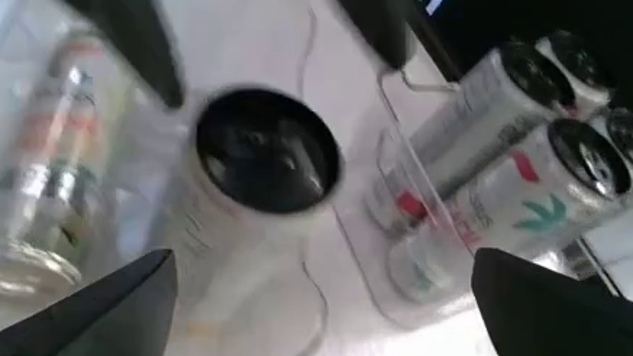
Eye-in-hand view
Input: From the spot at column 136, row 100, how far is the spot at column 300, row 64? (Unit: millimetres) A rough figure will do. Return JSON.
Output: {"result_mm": 175}
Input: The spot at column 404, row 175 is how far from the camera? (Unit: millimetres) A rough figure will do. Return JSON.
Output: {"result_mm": 337}
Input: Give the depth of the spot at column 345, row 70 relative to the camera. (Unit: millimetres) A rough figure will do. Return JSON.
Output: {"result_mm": 494}
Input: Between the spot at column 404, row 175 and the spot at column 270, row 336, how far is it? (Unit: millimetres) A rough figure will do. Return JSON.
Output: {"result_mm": 143}
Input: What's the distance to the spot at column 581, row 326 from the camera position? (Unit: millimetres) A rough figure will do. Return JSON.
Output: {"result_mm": 75}
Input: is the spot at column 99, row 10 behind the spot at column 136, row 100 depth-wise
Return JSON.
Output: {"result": false}
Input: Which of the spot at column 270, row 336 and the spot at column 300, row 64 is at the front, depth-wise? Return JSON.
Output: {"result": "spot at column 270, row 336"}
